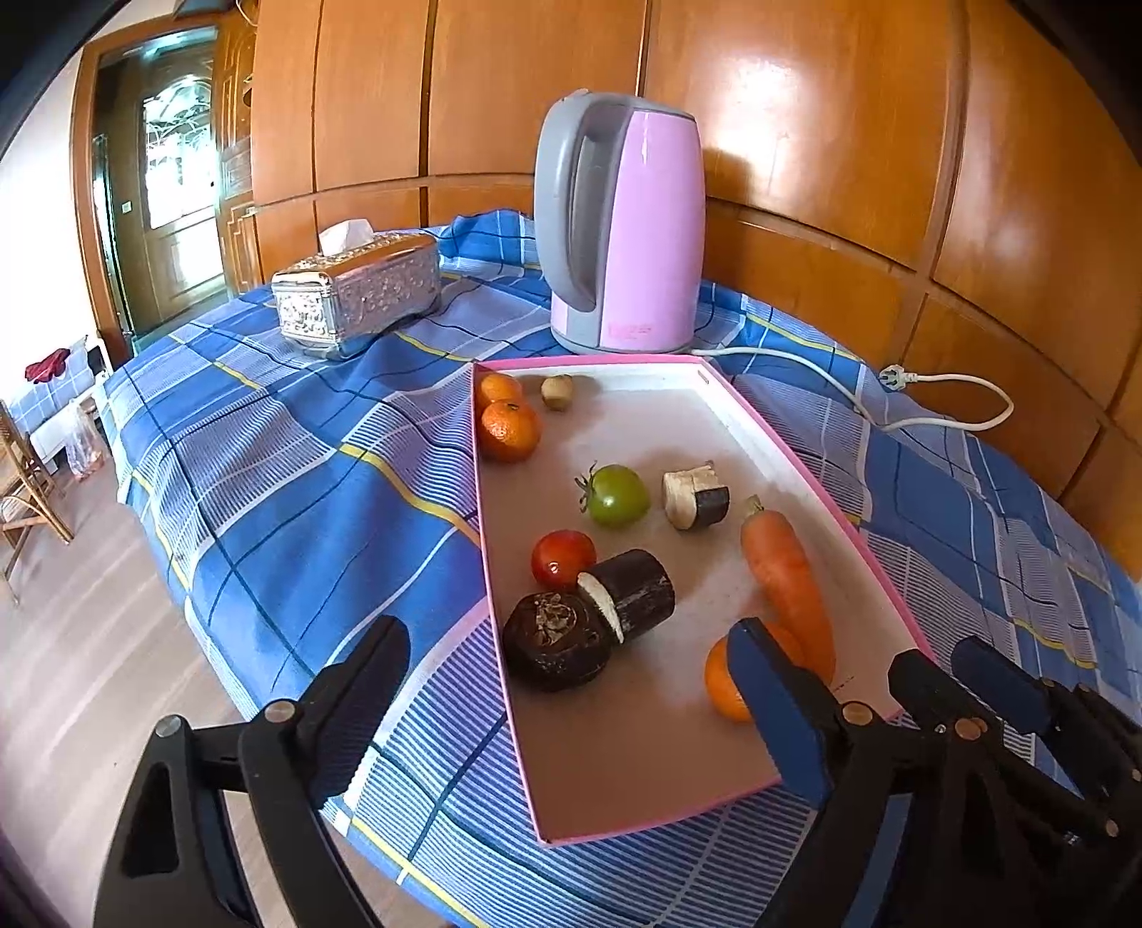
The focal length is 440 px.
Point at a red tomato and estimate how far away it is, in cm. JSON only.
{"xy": [561, 555], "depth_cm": 19.0}
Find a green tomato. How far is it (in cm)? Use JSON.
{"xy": [616, 497], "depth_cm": 21.6}
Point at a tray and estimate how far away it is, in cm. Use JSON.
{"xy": [624, 752], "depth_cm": 14.5}
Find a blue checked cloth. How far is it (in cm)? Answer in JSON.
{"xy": [303, 497], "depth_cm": 23.5}
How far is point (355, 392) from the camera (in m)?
0.320
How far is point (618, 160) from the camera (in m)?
0.262
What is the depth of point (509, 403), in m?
0.254
